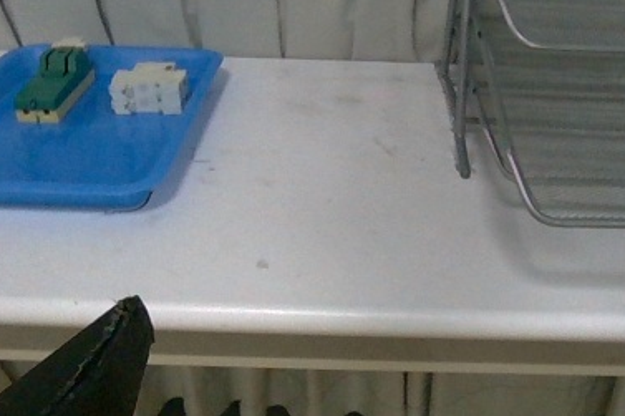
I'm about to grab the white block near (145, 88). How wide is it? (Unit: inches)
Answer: 3.1 in
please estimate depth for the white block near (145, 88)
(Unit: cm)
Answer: 69.7 cm
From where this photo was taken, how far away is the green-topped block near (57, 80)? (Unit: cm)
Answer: 70.9 cm
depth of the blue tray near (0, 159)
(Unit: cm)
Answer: 62.6 cm
